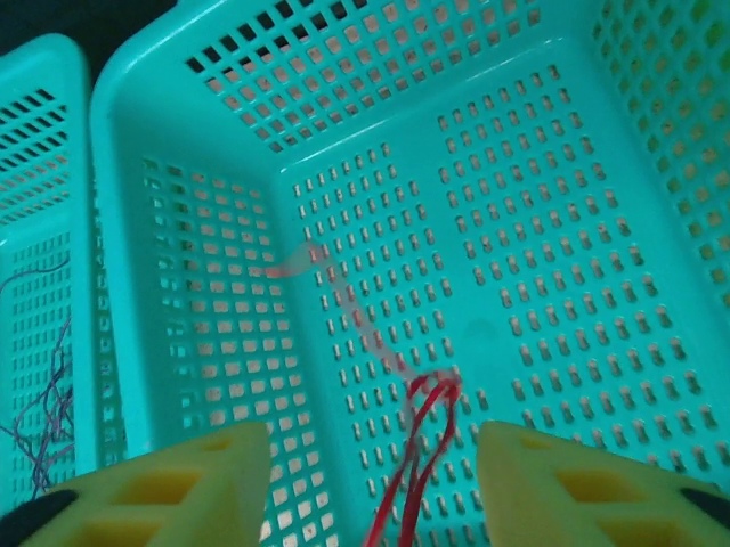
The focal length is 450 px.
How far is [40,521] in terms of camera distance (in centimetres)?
5.8

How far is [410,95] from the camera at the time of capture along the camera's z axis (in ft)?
0.83

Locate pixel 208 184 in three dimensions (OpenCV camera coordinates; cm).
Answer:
(-8.6, -5.1, 24.1)

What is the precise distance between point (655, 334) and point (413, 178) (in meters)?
0.14

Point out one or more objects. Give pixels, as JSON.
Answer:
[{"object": "red cable", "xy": [428, 399]}]

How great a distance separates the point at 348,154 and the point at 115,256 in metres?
0.14

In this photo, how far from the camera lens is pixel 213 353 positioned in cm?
20.9

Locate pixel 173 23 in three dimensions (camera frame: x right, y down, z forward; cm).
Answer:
(-8.8, -11.6, 20.2)

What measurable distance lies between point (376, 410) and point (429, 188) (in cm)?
12.6

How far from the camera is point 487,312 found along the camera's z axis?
0.23 meters

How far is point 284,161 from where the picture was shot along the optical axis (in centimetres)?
27.9

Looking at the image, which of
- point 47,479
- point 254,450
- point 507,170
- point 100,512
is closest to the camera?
point 100,512

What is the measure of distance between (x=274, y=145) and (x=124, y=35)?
11.6 cm

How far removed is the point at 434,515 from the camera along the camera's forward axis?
224mm

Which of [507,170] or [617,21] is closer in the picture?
[617,21]

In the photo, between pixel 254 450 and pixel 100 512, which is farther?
pixel 254 450

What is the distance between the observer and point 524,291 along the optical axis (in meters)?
0.23

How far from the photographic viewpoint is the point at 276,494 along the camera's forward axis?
209 millimetres
